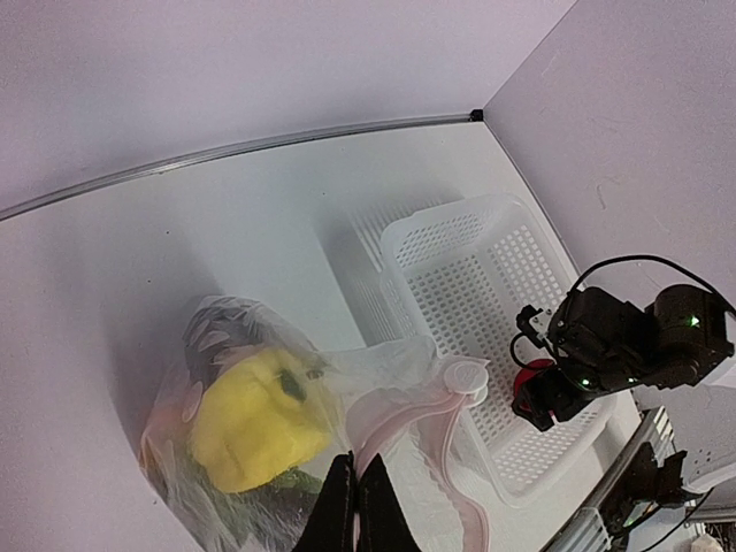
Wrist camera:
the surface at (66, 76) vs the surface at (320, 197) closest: surface at (66, 76)
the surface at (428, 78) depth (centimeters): 60.0
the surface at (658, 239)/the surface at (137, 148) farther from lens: surface at (658, 239)
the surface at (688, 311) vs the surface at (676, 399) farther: surface at (676, 399)
